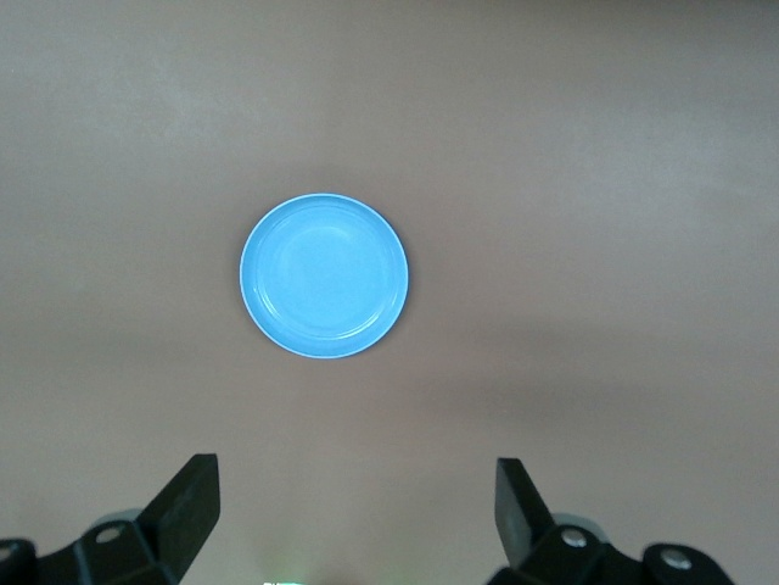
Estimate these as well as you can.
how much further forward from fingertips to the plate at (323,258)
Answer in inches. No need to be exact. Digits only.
16
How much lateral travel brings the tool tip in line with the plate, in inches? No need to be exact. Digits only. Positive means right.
-3
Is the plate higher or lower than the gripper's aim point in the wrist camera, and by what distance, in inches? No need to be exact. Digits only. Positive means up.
2
